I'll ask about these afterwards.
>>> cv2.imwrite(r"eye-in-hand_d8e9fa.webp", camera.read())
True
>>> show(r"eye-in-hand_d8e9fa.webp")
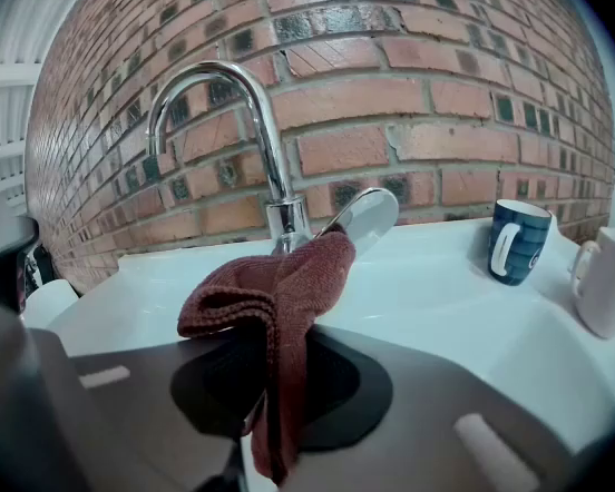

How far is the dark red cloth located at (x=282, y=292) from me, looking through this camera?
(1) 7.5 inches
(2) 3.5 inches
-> (2)
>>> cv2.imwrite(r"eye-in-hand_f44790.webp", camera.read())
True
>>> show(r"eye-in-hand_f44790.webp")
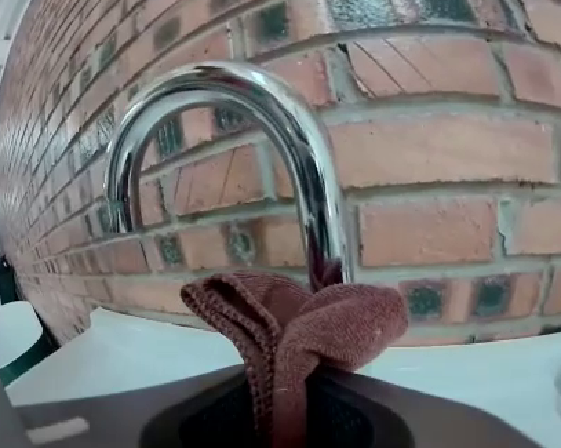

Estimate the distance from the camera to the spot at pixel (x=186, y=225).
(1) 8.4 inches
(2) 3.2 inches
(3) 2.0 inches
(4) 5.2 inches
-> (1)
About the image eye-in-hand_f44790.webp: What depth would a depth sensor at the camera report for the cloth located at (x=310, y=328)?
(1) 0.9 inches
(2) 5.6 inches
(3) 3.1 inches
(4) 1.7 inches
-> (3)
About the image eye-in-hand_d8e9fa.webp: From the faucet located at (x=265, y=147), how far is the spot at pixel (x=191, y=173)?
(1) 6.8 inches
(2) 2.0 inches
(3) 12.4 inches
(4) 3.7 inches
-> (1)
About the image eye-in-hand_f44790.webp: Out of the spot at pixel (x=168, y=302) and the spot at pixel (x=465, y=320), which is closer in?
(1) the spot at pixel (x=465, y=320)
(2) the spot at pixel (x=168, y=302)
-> (1)
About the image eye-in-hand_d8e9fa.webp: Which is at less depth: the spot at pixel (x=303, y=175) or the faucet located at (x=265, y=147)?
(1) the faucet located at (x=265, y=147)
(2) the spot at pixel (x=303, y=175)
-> (1)
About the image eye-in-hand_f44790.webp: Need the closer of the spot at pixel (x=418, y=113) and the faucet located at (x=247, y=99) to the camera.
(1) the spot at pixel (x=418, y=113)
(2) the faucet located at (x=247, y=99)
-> (2)
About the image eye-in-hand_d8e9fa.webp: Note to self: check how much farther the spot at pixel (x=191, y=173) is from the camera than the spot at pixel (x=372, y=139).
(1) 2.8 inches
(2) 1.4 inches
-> (2)
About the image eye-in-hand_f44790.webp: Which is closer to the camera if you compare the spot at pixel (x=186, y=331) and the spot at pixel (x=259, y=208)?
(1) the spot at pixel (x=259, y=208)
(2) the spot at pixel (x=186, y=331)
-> (1)
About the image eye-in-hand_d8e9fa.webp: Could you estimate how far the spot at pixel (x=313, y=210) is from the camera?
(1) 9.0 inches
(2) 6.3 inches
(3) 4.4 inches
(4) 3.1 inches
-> (1)
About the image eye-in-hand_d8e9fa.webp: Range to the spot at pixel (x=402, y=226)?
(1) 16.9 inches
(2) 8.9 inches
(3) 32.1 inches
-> (2)
